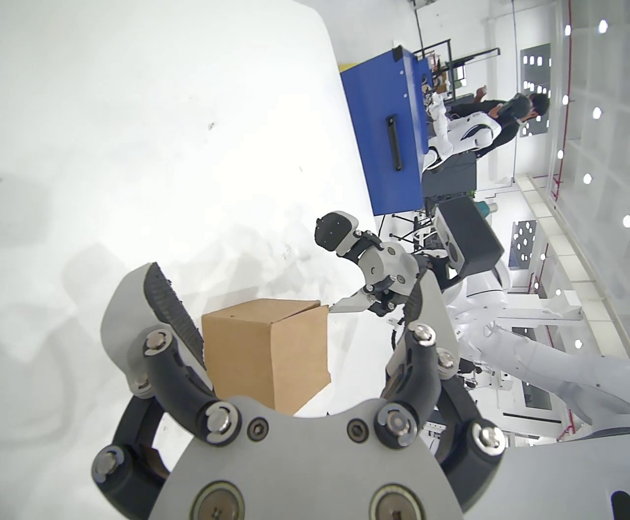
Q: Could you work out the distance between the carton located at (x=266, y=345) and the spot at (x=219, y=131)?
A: 21.1 cm
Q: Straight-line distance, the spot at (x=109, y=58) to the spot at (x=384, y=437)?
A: 26.2 cm
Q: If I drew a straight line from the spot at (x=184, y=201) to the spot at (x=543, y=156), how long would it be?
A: 802.5 cm
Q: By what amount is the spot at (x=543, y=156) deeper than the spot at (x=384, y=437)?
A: 511.9 cm
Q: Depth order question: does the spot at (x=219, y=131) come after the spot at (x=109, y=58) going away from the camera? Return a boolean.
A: True
